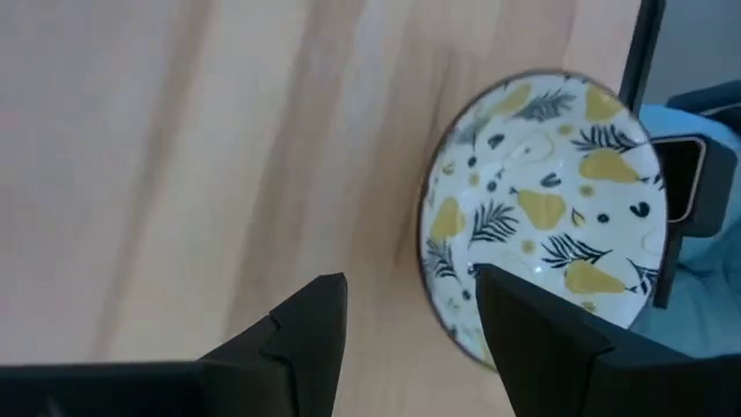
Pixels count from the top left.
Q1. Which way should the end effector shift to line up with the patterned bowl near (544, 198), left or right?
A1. It's right for the patterned bowl near (544, 198).

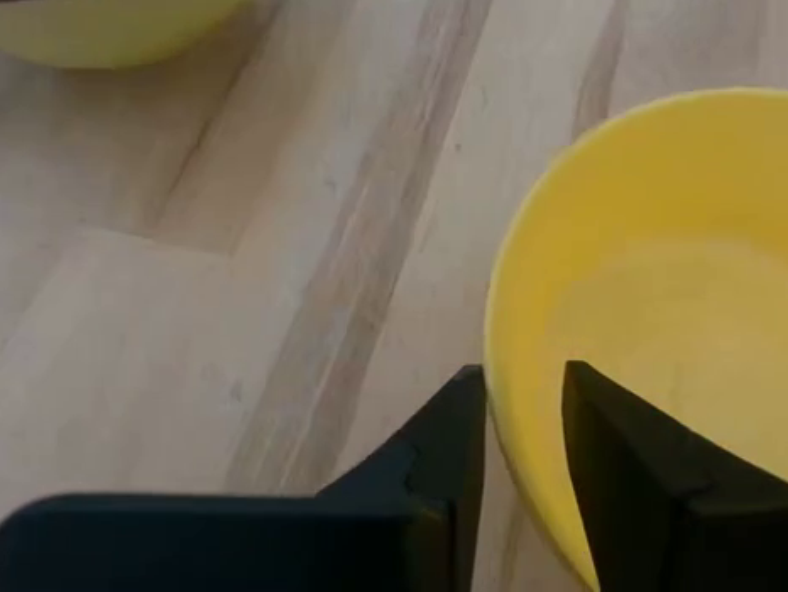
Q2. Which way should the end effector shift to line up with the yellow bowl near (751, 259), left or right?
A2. It's right for the yellow bowl near (751, 259).

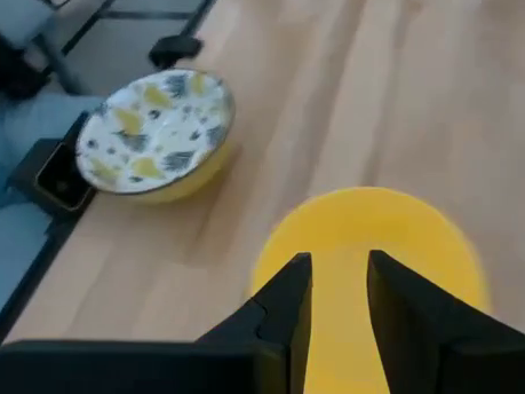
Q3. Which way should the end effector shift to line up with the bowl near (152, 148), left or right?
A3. It's left for the bowl near (152, 148).

